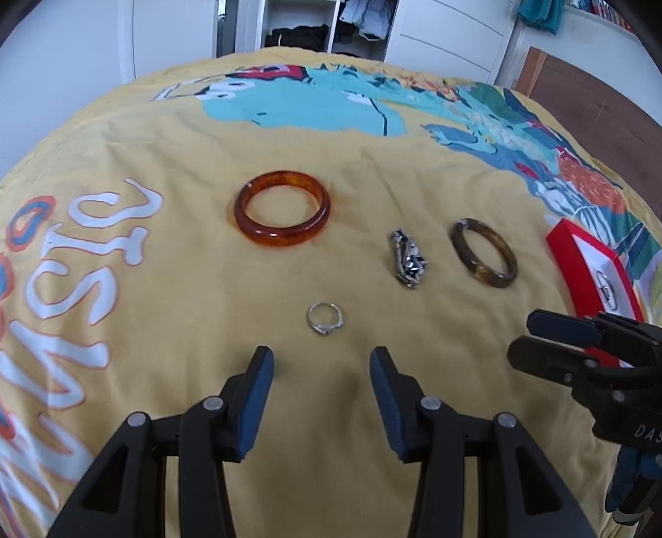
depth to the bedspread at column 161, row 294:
5.2 inches.
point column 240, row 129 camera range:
10.6 inches.
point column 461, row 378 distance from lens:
5.3 inches.
